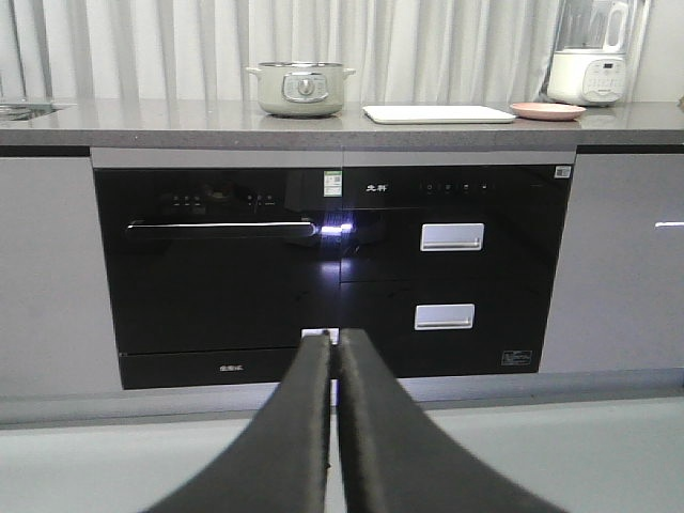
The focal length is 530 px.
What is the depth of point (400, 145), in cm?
126.8
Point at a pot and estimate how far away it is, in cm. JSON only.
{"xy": [295, 90], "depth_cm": 136.1}
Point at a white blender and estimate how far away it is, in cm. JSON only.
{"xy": [588, 75], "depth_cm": 166.6}
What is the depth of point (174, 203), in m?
1.268
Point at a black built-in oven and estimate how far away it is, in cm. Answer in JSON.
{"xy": [429, 257], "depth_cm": 139.1}
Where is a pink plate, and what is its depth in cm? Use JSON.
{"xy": [535, 111], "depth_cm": 140.6}
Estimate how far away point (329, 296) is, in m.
1.398
